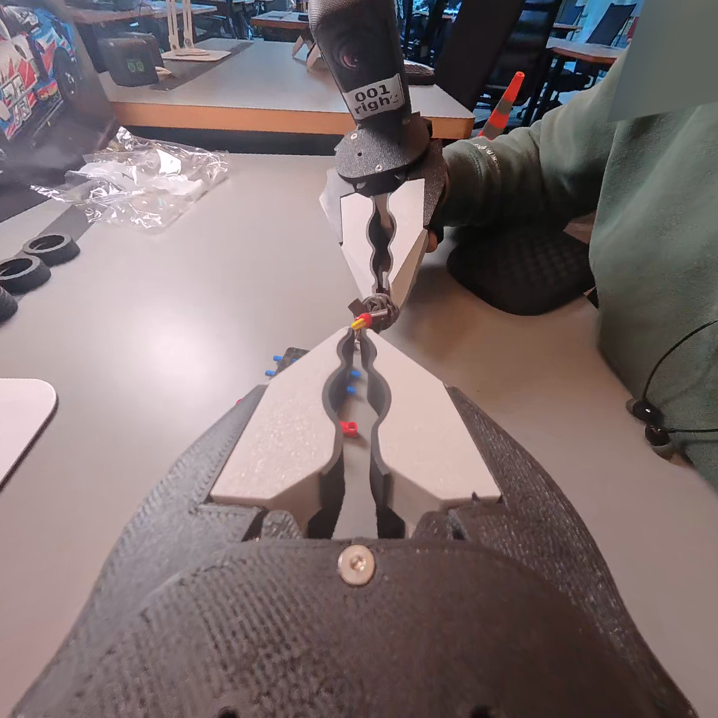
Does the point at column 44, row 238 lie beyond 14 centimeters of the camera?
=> yes
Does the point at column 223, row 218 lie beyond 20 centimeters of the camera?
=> yes
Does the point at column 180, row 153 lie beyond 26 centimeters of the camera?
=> yes
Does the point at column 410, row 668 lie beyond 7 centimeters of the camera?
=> no
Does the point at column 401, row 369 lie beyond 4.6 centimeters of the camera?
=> yes
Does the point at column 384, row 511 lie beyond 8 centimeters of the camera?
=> yes
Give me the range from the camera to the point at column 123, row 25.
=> about 222.3 centimeters
